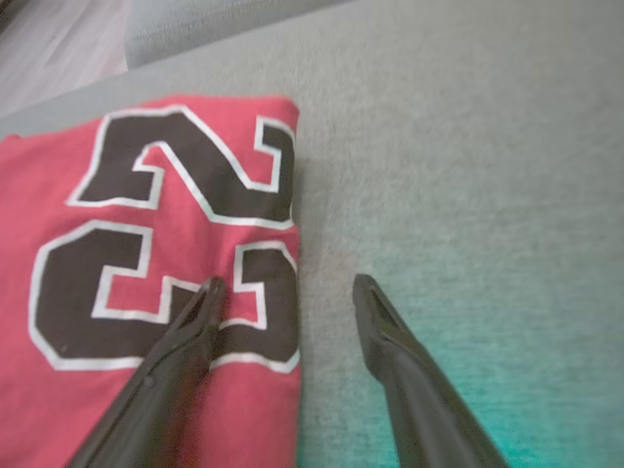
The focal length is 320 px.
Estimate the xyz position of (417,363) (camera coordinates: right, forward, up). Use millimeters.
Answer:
(24, 73, -30)

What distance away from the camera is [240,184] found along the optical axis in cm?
10.6

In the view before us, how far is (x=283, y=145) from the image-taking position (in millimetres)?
115

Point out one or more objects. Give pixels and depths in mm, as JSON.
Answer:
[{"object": "numerals", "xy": [114, 251], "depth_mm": 88}]

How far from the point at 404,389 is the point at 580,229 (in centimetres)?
8.2

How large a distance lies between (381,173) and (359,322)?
0.218ft

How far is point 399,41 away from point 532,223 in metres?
0.133

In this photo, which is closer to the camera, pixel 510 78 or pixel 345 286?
pixel 345 286

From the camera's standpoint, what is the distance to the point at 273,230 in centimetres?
10.5

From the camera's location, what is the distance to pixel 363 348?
8.9 centimetres

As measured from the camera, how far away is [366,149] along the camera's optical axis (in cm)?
14.4

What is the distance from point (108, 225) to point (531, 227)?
0.436 feet

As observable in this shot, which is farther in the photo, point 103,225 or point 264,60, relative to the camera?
point 264,60

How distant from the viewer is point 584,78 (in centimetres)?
14.4

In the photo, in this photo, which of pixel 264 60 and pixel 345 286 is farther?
pixel 264 60

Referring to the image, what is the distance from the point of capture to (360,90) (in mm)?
170

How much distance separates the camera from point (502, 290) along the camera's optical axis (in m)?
0.101

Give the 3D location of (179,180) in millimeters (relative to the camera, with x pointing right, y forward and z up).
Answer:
(-43, 102, 17)
